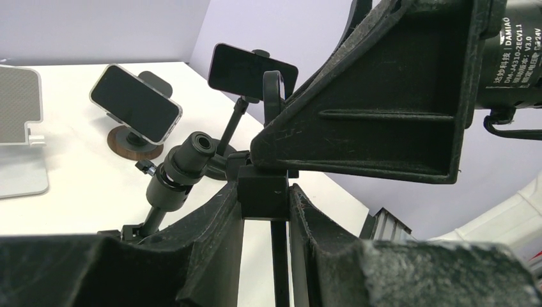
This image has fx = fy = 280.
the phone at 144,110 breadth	7.3 cm
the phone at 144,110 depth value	44.3 cm
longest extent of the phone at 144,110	14.9 cm
